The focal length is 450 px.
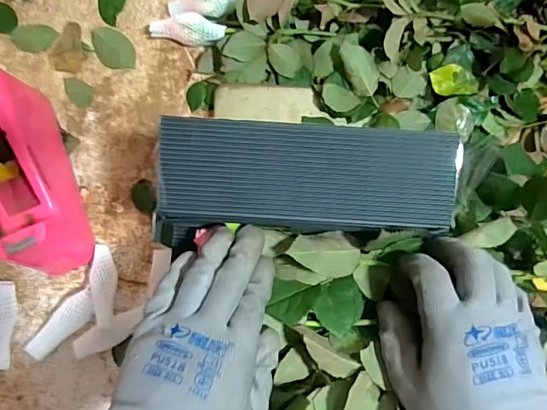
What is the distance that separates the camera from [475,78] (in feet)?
1.610

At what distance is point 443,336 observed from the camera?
29.4 centimetres

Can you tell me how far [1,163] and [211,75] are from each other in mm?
230

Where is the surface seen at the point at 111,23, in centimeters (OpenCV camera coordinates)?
(-18.7, -20.9, 51.5)

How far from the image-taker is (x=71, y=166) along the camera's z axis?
1.604 ft

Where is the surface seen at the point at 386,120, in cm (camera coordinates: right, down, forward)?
(12.2, -9.2, 49.5)

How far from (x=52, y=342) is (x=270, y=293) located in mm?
266

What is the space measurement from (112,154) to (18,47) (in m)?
0.164

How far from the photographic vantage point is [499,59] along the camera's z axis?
482 mm

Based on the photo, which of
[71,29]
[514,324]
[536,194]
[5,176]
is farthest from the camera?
[71,29]

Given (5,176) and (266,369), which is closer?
(266,369)

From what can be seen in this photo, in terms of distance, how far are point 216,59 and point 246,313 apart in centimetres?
30.9

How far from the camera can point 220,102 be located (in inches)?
19.36

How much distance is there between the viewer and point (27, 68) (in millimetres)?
506

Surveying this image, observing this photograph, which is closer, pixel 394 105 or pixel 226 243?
pixel 226 243

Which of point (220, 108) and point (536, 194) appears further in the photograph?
point (220, 108)

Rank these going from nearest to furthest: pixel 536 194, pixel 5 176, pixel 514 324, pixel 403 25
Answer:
pixel 514 324
pixel 536 194
pixel 5 176
pixel 403 25

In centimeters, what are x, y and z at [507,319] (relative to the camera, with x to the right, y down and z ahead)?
(15.2, 7.5, 30.2)

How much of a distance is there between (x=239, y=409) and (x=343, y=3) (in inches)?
16.52

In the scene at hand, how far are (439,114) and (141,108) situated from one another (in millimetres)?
329

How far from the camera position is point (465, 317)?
0.976 ft

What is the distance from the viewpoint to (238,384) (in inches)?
10.72

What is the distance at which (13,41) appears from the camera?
1.662 ft
